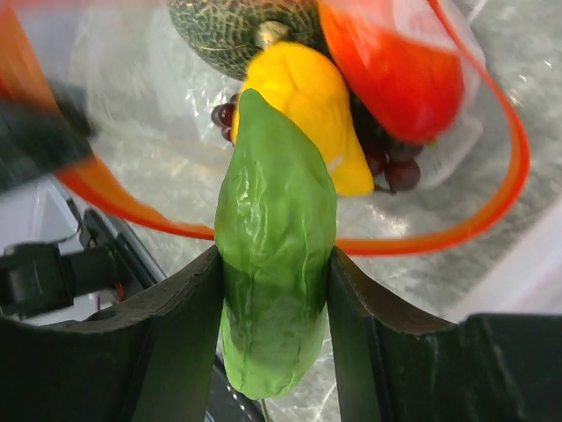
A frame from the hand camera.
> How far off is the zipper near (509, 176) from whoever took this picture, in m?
Close to 0.203 m.
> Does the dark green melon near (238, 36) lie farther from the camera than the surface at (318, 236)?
yes
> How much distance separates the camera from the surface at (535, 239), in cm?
Around 19.9 cm.
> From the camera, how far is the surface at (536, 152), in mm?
Looks like 194 mm.
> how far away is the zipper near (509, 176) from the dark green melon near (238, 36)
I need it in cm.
Roughly 18.0 cm.
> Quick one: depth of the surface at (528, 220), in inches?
It's roughly 7.9 in from the lens.
